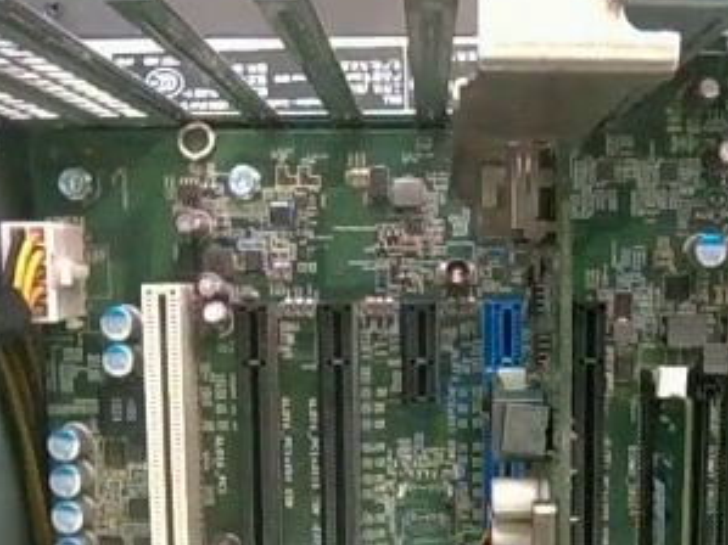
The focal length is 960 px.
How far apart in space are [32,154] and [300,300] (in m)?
0.07

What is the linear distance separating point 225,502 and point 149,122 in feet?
0.31

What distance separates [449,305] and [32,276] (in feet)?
0.32

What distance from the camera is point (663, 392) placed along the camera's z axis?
217mm

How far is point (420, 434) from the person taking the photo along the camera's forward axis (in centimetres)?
24.0

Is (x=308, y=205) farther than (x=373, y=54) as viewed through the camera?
Yes

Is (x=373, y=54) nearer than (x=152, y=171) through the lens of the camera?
Yes

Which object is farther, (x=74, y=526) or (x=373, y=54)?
(x=74, y=526)

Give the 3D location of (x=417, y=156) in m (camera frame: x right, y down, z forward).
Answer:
(0.014, -0.028, 0.241)

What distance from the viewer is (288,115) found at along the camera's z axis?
0.769ft

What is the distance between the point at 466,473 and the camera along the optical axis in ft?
0.78

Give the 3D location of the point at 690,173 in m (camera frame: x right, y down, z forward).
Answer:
(0.081, -0.024, 0.236)

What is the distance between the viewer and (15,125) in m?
0.24

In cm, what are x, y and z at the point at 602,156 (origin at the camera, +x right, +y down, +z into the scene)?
(5.9, -2.8, 23.8)

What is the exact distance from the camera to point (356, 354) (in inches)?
9.27

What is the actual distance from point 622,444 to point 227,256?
109 mm

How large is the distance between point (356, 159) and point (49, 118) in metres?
0.07

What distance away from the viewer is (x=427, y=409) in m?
0.24

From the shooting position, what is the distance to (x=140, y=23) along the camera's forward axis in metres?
0.15

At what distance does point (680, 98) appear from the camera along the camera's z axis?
0.772 feet

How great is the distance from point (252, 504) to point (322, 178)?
0.08 meters
